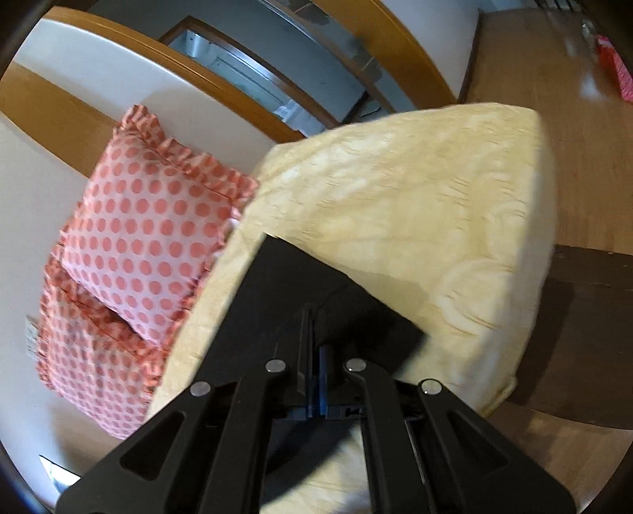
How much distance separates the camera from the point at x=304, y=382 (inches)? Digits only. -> 2.9
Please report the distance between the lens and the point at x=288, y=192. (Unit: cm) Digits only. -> 30.1
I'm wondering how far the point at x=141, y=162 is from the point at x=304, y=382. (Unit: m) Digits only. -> 0.516
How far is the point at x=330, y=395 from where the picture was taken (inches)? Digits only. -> 2.8
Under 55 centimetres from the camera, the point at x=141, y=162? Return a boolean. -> True
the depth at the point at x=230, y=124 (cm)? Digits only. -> 57.0
